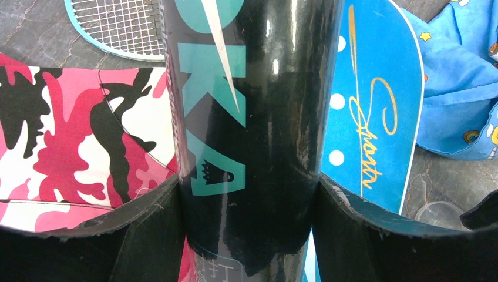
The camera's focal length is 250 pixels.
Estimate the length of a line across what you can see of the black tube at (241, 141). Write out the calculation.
True span ~ 5.6 cm
Edge pixels: (175, 141), (322, 141)
Apparent span = 322 - 175 = 147 px
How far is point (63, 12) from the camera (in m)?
0.30
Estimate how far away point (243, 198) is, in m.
0.09
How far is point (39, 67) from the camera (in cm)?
25.4
